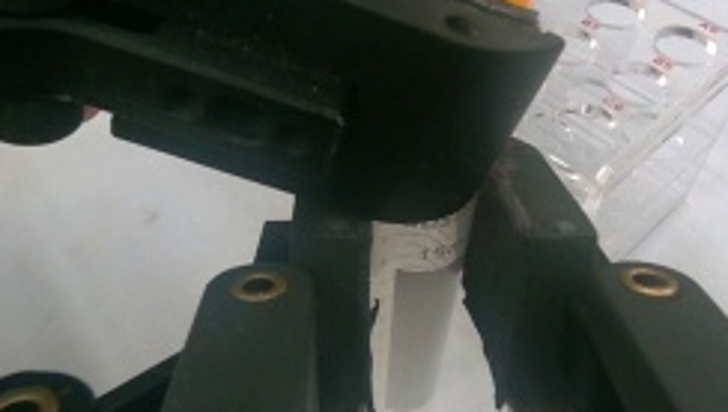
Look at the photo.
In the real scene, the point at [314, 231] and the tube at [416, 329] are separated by 4 cm, point to point.
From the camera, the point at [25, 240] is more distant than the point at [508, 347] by 15 cm.
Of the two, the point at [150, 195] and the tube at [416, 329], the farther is the point at [150, 195].
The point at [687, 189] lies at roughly 23 cm from the camera.
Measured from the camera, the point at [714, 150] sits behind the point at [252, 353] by 18 cm.
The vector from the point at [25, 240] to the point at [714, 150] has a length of 27 cm.
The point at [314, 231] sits 9 cm from the camera.
